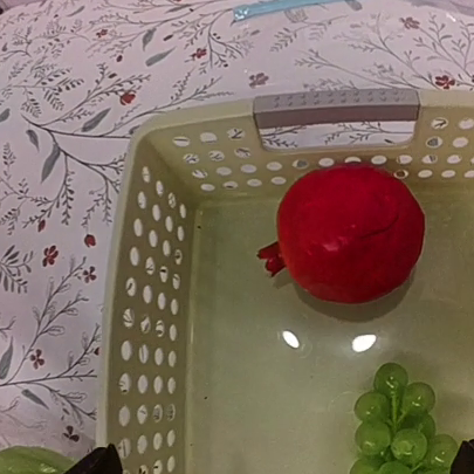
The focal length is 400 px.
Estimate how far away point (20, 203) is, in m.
0.295
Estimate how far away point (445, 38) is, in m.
0.284
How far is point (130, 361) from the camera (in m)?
0.168
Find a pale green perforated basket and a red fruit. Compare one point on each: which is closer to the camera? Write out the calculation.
Pale green perforated basket: pixel (234, 379), depth ≈ 22.6 cm
Red fruit: pixel (351, 222), depth ≈ 17.0 cm
Comparison: 17.0 < 22.6
Closer to the camera: red fruit
